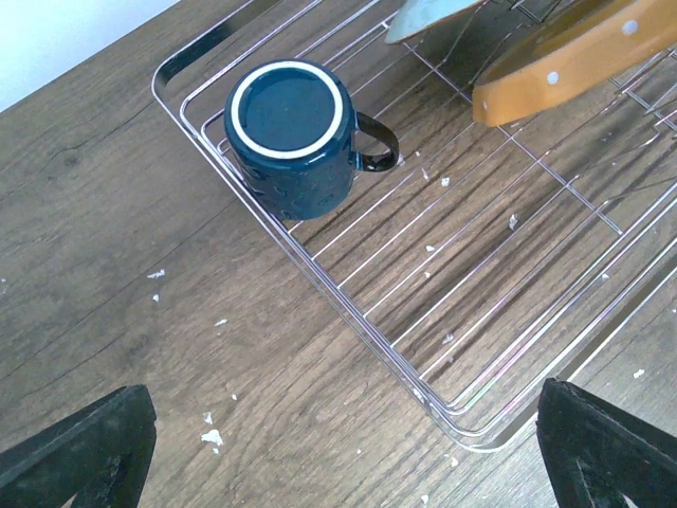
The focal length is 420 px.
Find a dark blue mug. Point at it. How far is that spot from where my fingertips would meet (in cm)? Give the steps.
Where the fingertips would meet: pixel (345, 408), depth ≈ 9.5 cm
Dark blue mug: pixel (292, 121), depth ≈ 25.8 cm
Ahead = object depth - fingertip depth = 25.8 - 9.5 = 16.3 cm
Right of the fingertips ≈ -3.2 cm
Down from the fingertips ≈ -12.0 cm
Total distance = √(ahead² + right² + down²) = √(16.3² + (-3.2)² + (-12.0)²) = 20.5 cm
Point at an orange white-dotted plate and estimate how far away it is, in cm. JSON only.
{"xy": [588, 42], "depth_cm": 21.8}
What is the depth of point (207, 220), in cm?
36.1
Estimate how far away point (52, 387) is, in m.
0.326
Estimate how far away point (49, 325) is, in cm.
34.0
